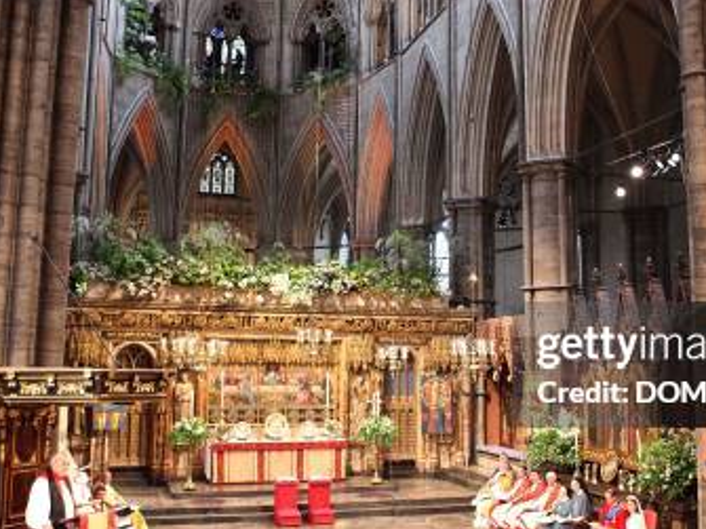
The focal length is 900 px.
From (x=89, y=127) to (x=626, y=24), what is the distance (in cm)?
1324

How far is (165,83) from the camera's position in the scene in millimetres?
28262

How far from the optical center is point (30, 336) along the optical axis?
9.76 m

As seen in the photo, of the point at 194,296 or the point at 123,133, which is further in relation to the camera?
the point at 123,133

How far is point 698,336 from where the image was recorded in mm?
8448

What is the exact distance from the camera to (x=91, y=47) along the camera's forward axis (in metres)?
21.3

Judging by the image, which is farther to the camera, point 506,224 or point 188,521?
point 506,224

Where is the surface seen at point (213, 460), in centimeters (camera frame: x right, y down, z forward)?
(-237, 335, 1579)

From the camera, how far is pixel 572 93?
1734 cm

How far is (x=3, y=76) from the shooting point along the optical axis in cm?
964

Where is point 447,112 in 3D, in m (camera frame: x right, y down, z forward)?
(2.34, -3.74, 21.93)

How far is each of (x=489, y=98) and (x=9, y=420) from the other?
1454 centimetres

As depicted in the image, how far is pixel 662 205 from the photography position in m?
25.4

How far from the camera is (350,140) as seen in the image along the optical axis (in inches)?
1150

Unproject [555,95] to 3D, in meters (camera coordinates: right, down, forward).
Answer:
(3.96, -3.29, 17.30)

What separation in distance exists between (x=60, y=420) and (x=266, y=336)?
7562 mm

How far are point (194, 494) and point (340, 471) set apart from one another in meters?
2.72

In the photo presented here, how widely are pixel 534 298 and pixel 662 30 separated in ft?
28.2

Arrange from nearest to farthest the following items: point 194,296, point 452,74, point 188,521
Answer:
point 188,521
point 194,296
point 452,74

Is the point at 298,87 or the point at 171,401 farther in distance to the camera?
the point at 298,87

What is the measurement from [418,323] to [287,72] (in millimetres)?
15880

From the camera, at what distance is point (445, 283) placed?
26159 mm

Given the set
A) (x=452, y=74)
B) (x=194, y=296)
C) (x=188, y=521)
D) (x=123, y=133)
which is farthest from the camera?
(x=123, y=133)
